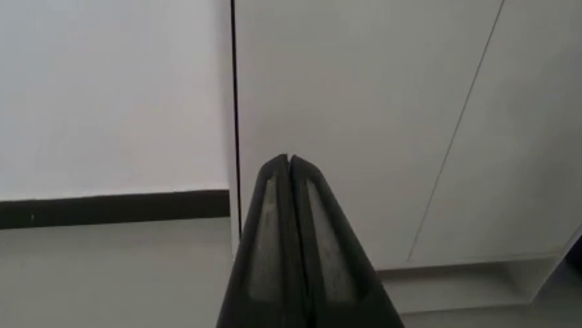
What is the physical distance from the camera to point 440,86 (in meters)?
0.39

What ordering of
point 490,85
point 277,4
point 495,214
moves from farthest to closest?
point 495,214
point 490,85
point 277,4

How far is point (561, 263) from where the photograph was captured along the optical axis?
28.30 inches

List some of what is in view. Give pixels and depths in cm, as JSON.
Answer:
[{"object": "floor", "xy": [33, 314], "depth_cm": 56.8}, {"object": "cabinet", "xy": [360, 79], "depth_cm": 37.4}]

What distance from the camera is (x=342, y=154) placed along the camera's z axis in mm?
420

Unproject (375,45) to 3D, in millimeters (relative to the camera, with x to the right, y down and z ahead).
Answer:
(68, -97, 359)

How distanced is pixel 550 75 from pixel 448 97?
0.09 meters

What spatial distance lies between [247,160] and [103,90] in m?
0.30

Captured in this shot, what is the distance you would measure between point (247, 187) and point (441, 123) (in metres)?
0.20

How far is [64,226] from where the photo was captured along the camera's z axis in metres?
0.68

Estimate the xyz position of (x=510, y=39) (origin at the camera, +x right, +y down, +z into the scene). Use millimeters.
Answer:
(183, -103, 377)

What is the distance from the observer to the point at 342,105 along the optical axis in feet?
1.27

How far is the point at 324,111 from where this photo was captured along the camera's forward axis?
1.267 feet

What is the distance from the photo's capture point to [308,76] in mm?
364

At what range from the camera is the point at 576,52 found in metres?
0.39

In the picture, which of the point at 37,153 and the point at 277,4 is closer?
the point at 277,4

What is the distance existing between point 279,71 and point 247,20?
0.05 metres

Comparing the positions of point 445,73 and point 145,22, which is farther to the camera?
point 145,22
